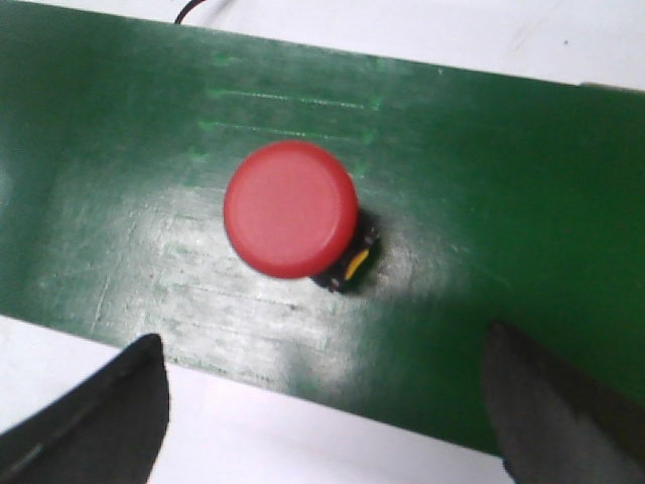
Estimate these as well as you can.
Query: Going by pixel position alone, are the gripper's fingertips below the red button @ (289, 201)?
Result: yes
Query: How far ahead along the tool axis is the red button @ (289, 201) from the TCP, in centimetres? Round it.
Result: ~4 centimetres
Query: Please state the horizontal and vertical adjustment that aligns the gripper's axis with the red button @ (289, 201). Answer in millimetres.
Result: left: 12 millimetres / up: 30 millimetres
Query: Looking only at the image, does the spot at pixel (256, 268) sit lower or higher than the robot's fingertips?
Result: higher
